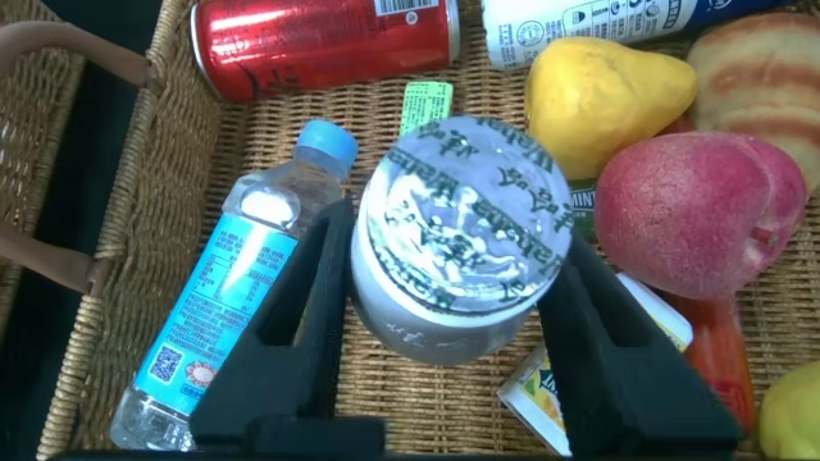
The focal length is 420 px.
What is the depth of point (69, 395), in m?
0.170
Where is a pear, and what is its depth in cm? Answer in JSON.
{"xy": [602, 104], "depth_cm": 19.3}
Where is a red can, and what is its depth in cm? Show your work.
Position in the image: (327, 46)
Endpoints: (194, 51), (458, 51)
Apparent size = 458 - 194 = 264 px
Physical size ≈ 15.1 cm
Depth = focal length × physical size / apparent size = 420 × 15.1 / 264 = 24.0 cm
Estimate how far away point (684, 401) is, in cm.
7.8
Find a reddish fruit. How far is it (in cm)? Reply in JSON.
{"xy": [697, 210], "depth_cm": 15.2}
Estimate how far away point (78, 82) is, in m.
0.295
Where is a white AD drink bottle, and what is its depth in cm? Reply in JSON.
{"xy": [459, 237], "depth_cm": 8.6}
